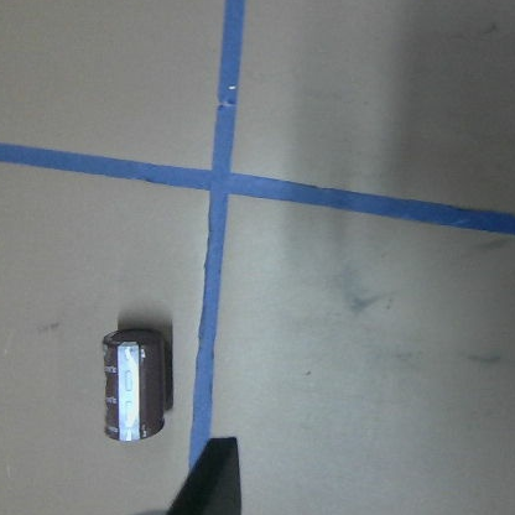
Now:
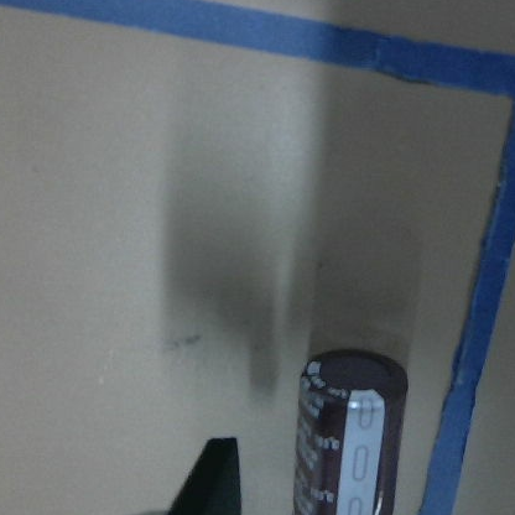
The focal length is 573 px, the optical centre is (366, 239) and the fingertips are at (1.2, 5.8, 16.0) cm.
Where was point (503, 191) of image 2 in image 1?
[212, 237]
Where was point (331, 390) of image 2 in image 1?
[112, 342]
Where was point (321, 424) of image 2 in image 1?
[107, 359]
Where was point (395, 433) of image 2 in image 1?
[155, 368]
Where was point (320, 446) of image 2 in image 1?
[107, 371]
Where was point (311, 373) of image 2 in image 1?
[107, 336]
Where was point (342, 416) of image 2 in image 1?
[115, 353]
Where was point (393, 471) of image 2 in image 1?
[153, 388]
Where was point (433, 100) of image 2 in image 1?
[169, 192]
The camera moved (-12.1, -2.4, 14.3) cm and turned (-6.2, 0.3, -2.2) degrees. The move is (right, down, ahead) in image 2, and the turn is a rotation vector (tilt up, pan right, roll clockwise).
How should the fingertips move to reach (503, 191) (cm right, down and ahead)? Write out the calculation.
Match in image 1: (212, 237)
Lens distortion: small
Without the rotation = (212, 237) rotated by (6.2, -0.3, 2.2) degrees = (209, 169)
Shift in x = 209 - 503 = -294 px
Pixels from centre = 209 - 366 = -157 px
Depth = (focal length * move right - pixels from centre * move ahead) / shift = (573 * (-12.1) - (-157) * 14.3) / (-294) = (-6933.3 - (-2245.1)) / (-294) = -4688.2 / (-294) = 15.9 cm
Right of the camera = (x - centre x) * depth / focal length = (503 - 366) * 15.9 / 573 = 3.8 cm
Down from the camera = (y - centre y) * depth / focal length = (191 - 239) * 15.9 / 573 = -1.3 cm
Offset = (right, down, depth) - fingertips = (3.8, -1.3, 15.9) - (1.2, 5.8, 16.0) = (2.6, -7.1, -0.1) cm
Between the fingers? no
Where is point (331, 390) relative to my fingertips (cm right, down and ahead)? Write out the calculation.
Match in image 1: (112, 342)
Lens distortion: small
Without the rotation = (112, 342) rotated by (6.2, -0.3, 2.2) degrees = (109, 269)
Shift in x = 109 - 331 = -222 px
Pixels from centre = 109 - 366 = -257 px
Depth = (focal length * move right - pixels from centre * move ahead) / shift = (573 * (-12.1) - (-257) * 14.3) / (-222) = (-6933.3 - (-3675.1)) / (-222) = -3258.2 / (-222) = 14.7 cm
Right of the camera = (x - centre x) * depth / focal length = (331 - 366) * 14.7 / 573 = -0.9 cm
Down from the camera = (y - centre y) * depth / focal length = (390 - 239) * 14.7 / 573 = 3.9 cm
Offset = (right, down, depth) - fingertips = (-0.9, 3.9, 14.7) - (1.2, 5.8, 16.0) = (-2.1, -1.9, -1.3) cm
Between the fingers? no
